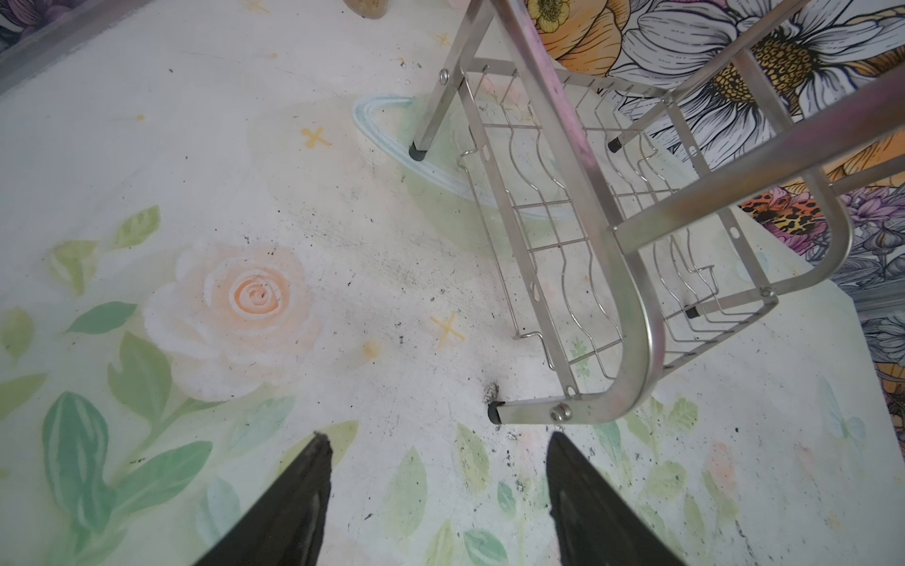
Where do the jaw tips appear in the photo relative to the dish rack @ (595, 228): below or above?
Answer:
below
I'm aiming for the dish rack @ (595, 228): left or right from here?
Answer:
right
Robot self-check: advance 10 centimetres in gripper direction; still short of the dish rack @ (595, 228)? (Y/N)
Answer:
N
